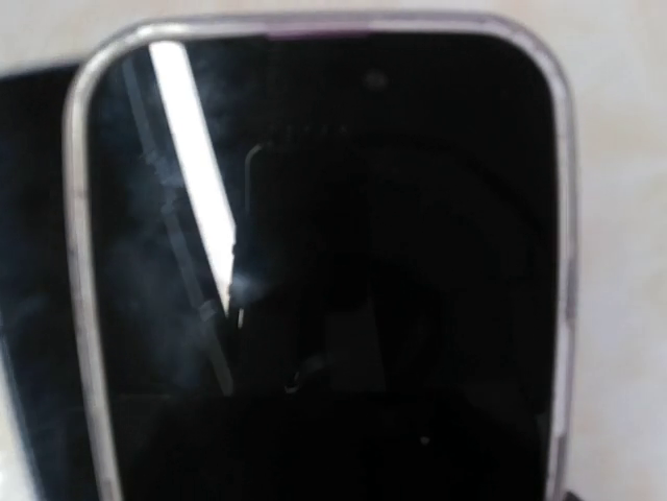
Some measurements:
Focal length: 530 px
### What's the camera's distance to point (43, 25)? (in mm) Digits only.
138

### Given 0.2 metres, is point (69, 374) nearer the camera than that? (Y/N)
Y

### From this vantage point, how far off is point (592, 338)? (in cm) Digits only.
18.5

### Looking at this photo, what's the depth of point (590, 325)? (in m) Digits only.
0.185

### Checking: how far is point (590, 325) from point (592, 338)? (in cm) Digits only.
0.5

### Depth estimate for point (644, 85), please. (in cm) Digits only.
20.5

